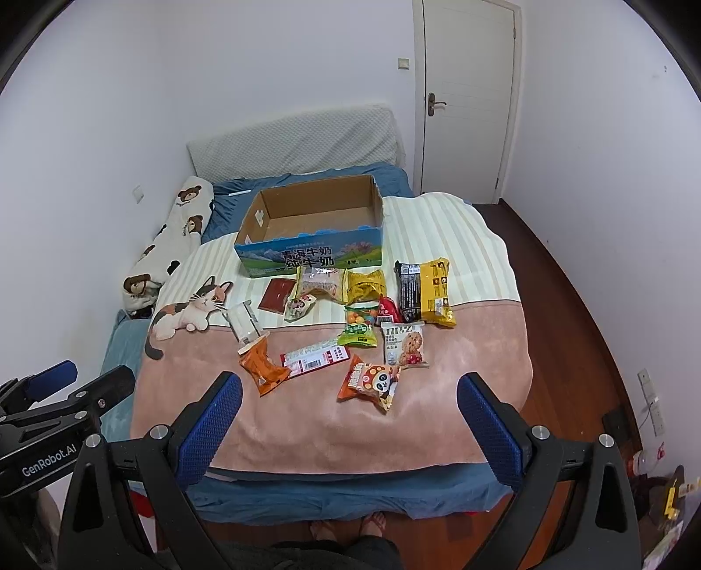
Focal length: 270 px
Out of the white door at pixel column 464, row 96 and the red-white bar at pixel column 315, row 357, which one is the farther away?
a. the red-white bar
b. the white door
b.
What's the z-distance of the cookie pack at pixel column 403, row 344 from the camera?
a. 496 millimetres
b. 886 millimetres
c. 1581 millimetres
a.
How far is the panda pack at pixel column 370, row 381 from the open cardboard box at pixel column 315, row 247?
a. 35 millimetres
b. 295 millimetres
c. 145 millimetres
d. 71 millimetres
b.
